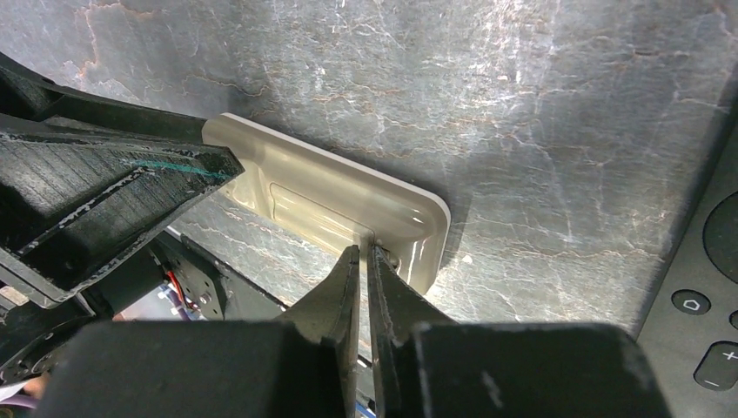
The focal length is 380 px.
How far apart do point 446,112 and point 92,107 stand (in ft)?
0.538

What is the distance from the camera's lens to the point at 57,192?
13.5 centimetres

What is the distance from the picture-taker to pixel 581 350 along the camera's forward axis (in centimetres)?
3.2

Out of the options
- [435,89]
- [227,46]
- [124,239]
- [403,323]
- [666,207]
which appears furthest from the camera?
[227,46]

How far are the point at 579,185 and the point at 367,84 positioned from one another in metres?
0.080

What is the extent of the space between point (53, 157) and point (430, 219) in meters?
0.135

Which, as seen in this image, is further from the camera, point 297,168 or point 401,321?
point 297,168

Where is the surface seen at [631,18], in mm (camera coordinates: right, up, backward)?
(62, 45, -88)

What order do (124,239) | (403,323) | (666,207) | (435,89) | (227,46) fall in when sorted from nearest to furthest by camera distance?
(403,323)
(666,207)
(435,89)
(124,239)
(227,46)

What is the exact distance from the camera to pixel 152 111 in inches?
7.36

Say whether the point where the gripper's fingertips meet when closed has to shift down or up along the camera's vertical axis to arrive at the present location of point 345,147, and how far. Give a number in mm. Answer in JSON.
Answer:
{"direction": "up", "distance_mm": 44}

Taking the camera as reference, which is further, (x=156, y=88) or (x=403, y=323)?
(x=156, y=88)

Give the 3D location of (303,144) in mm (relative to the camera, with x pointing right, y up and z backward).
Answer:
(-29, 29, -169)

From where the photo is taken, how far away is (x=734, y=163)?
81 millimetres

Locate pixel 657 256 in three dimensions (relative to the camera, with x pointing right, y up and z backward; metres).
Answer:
(0.087, -0.014, -0.111)

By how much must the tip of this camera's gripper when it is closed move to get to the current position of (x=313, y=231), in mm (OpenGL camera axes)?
(-22, 8, -16)

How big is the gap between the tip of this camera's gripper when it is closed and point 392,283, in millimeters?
49

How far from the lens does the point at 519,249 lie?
13.8cm

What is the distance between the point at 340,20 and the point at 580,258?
0.116m

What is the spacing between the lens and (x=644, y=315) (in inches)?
4.84

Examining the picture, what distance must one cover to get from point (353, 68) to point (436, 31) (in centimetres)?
3.6

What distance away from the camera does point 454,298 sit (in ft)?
0.560

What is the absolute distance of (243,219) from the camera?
25.0cm

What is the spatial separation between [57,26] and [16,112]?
145 mm

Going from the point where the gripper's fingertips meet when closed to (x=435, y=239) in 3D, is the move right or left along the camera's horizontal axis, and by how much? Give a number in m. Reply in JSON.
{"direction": "right", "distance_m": 0.027}

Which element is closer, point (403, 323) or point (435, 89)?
point (403, 323)

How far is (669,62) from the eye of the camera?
0.088 meters
